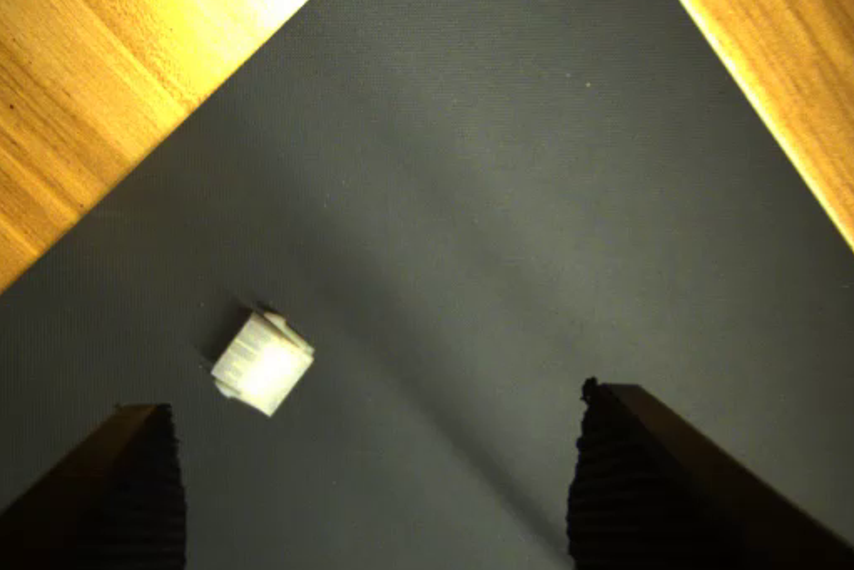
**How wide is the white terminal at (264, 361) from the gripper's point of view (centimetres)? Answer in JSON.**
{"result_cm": 2.1}

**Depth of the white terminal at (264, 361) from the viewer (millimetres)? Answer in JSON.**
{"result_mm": 284}

